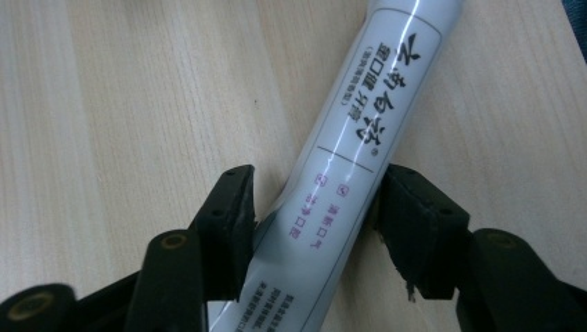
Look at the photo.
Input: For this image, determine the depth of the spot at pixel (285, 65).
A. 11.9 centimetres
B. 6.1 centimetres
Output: A
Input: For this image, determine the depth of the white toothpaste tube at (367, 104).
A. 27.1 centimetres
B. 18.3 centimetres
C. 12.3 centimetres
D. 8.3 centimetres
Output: D
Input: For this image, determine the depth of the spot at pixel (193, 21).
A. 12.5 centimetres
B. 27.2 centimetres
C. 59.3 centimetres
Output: A
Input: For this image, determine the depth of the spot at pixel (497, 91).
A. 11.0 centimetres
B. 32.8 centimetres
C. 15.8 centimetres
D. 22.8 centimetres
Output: A
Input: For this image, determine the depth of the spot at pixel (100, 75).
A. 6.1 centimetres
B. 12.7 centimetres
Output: B
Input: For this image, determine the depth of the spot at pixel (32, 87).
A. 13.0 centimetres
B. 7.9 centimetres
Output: A
